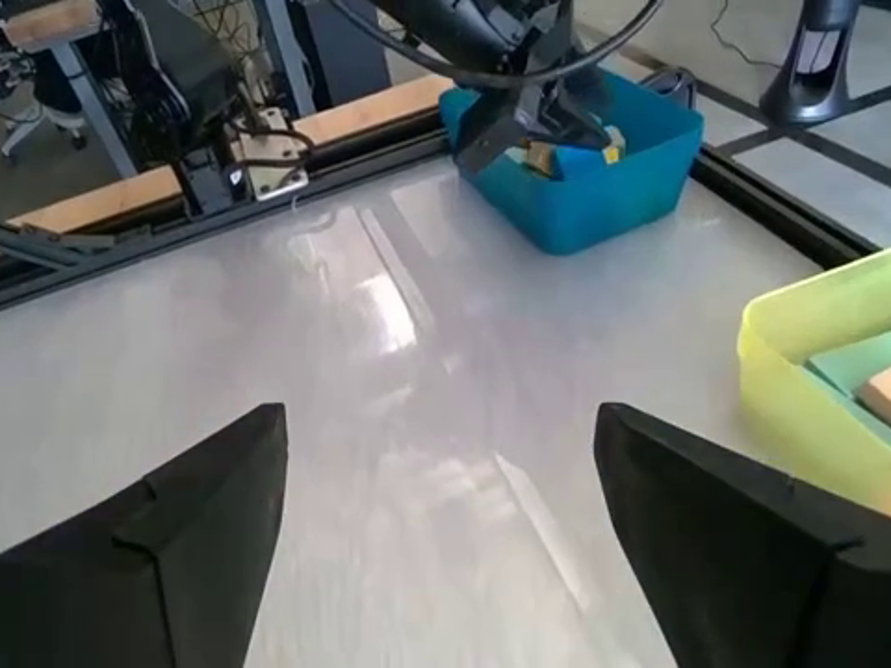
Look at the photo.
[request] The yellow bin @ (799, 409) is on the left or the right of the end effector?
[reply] Right.
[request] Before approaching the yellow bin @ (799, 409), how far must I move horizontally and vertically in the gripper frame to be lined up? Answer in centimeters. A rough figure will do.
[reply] Right: 17 centimeters, down: 7 centimeters.
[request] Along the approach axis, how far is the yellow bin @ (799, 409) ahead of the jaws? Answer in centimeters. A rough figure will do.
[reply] Approximately 14 centimeters.
